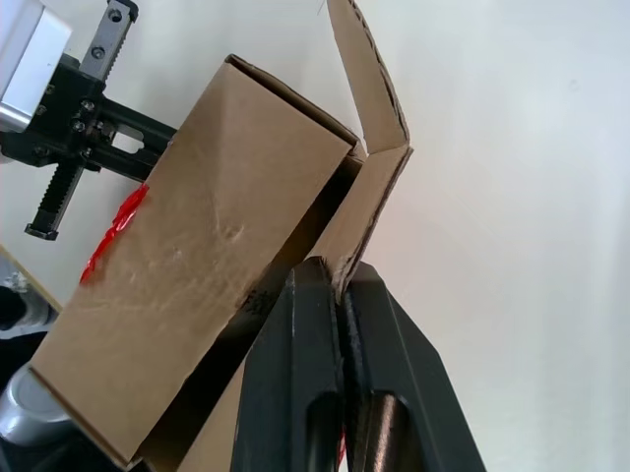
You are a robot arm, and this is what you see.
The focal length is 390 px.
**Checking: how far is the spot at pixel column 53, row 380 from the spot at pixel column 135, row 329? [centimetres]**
3.5 centimetres

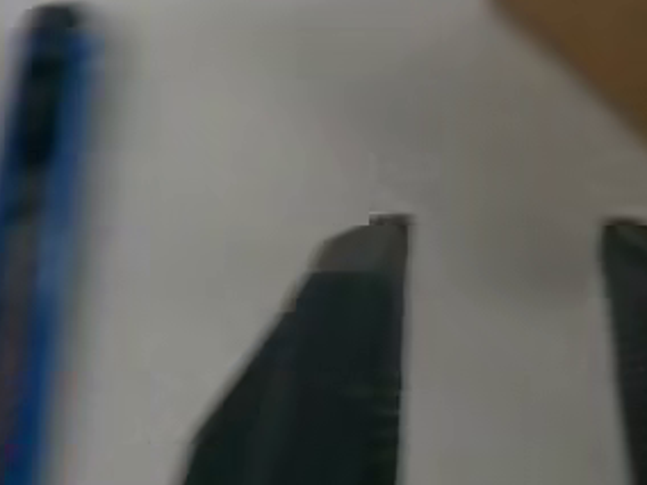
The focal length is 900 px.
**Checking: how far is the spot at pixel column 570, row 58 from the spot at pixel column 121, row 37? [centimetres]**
10.6 centimetres

